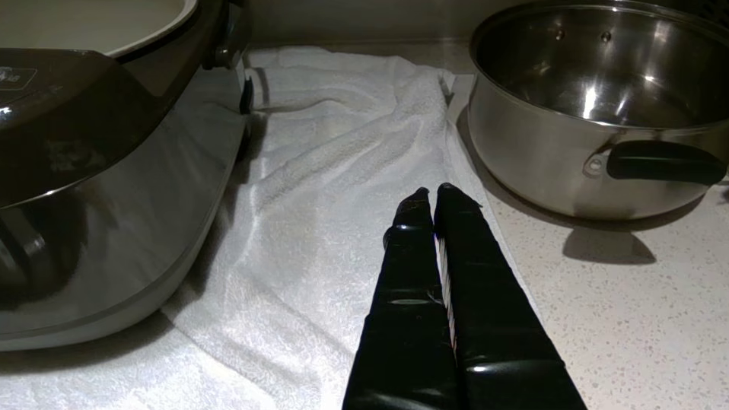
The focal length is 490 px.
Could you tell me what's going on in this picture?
Two black gripper fingers point over a white towel on a speckled counter, with a dark and silvery appliance on the left and a shiny metal pot with a black handle on the right.
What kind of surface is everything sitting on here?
A pale speckled countertop, partly covered by a cloth
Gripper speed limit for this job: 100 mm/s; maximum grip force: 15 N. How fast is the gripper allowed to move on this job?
100 mm/s
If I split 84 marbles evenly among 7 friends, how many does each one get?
12 marbles
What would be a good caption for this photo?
A black-wrapped gripper reaches over a kitchen counter between a rounded appliance and a steel pot.
From the camera's point of view, is the white towel at (336, 171) or the cooker at (55, 179) farther away? Use a full sentence.
Between the cooker at (55, 179) and the white towel at (336, 171), the greater distance from the camera belongs to the white towel.
